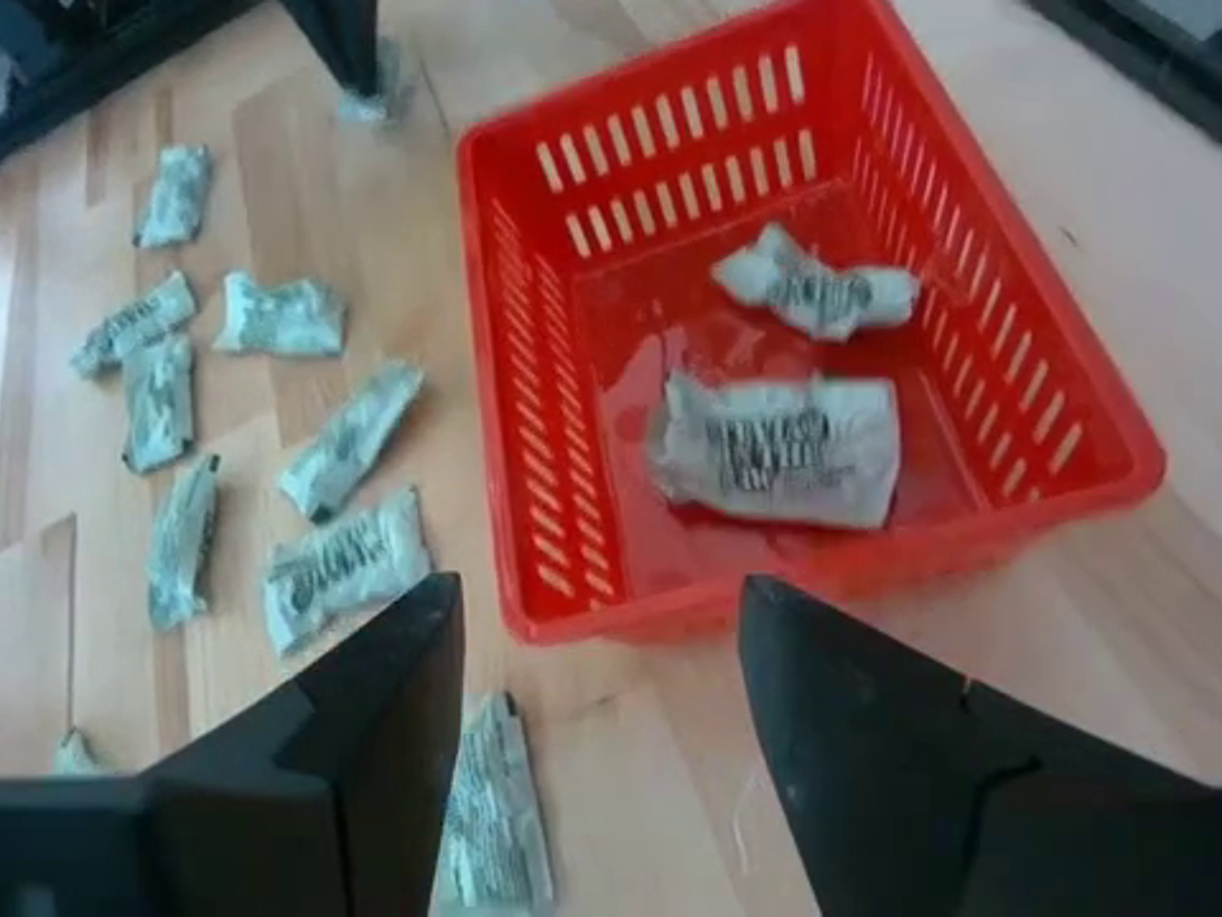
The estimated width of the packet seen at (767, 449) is 0.032 m.
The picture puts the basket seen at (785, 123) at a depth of 0.228 m.
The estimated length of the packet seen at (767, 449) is 0.058 m.
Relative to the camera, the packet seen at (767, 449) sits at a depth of 0.196 m.
